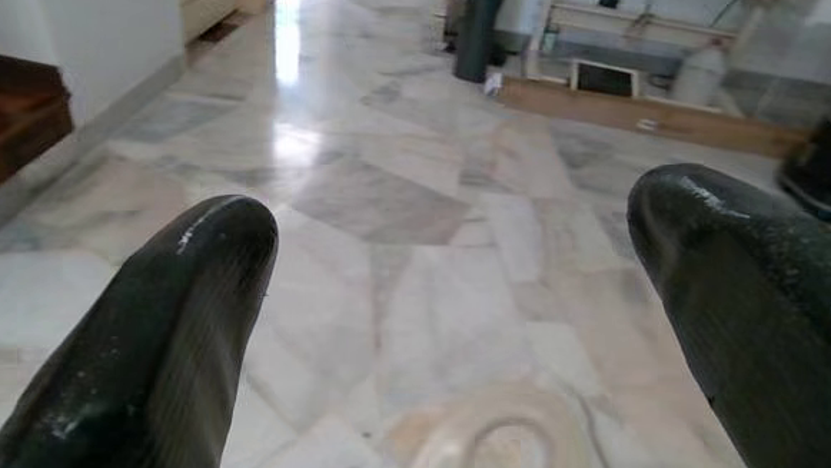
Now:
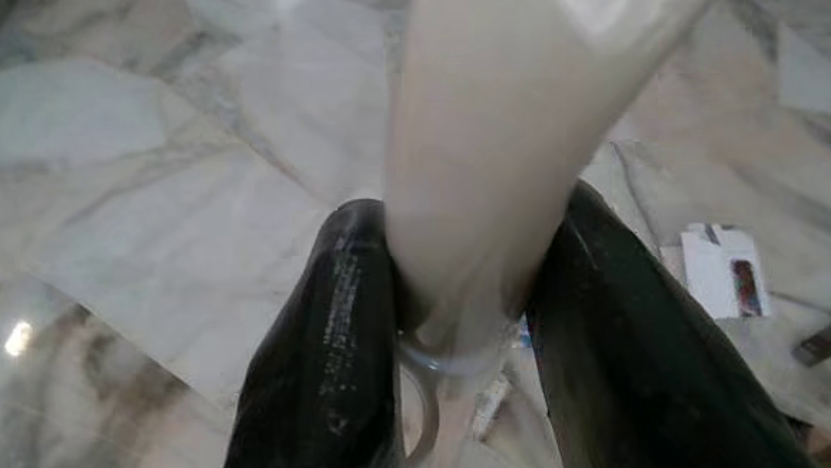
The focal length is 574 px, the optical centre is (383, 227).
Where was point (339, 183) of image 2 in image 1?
[307, 406]
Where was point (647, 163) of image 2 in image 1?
[610, 417]
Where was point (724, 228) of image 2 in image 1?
out of view
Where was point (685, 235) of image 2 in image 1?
out of view
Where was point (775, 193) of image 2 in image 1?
[736, 462]
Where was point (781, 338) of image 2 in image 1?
out of view
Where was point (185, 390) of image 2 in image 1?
out of view
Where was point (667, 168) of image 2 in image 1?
[629, 424]
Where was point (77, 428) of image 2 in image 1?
out of view
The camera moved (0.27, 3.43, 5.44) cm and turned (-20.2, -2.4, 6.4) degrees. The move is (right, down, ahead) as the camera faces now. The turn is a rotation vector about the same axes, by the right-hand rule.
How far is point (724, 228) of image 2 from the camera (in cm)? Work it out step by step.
Match in image 1: out of view, so can't triangulate
Depth ≈ 92.5 cm
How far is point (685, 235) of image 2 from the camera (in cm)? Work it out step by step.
Match in image 1: out of view, so can't triangulate
Depth ≈ 92.4 cm
